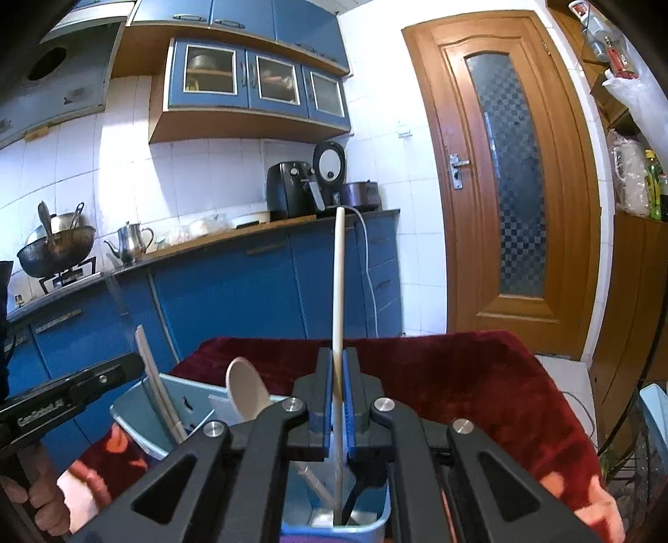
Checking: how far is the surface at (x=274, y=420) from my camera right now?
approximately 0.070m
Find the depth of the surface at (x=329, y=289).
approximately 1.024m
which of the surface at (x=469, y=185) and the surface at (x=257, y=179) does the camera see from farther away
the surface at (x=257, y=179)
Given the surface at (x=302, y=351) and the surface at (x=164, y=369), return the one closer to the camera.
the surface at (x=302, y=351)
From the surface at (x=302, y=351), how far is the surface at (x=334, y=78)?
approximately 1.609m
